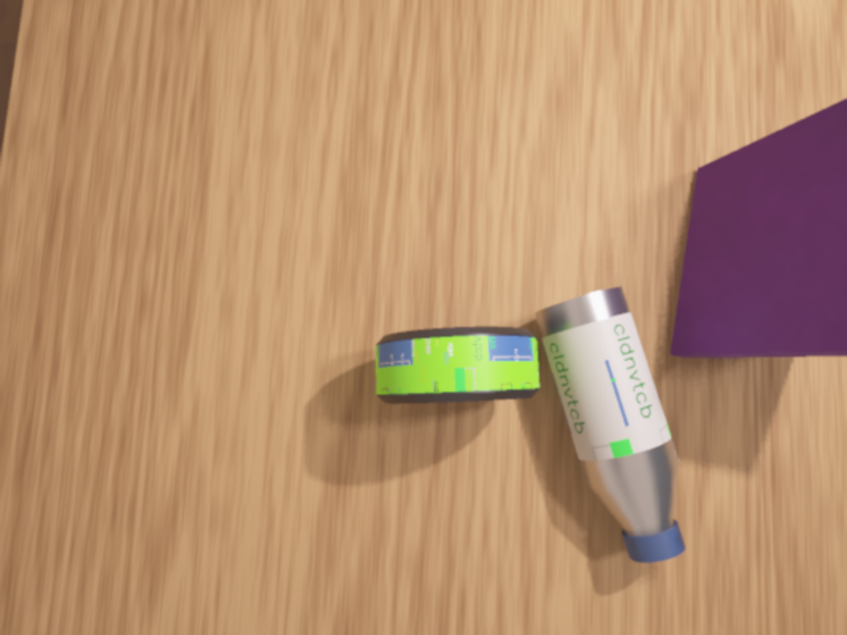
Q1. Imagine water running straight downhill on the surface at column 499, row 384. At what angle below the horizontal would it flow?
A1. 25°.

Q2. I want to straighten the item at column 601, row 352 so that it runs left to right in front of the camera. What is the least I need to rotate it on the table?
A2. 74°.

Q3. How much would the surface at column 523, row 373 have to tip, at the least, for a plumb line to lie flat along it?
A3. 44°.

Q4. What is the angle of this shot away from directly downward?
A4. 7°.

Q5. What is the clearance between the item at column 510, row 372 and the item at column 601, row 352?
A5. 0.01 m.

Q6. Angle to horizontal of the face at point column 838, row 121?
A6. 77°.

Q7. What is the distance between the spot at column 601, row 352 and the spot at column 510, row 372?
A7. 0.06 m.

